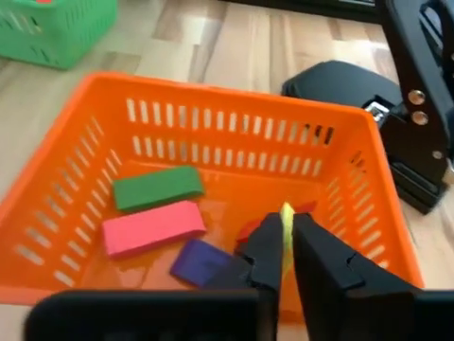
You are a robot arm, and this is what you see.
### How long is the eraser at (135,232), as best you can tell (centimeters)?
Approximately 5.0cm.

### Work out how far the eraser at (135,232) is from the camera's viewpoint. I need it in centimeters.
Approximately 15.9cm.

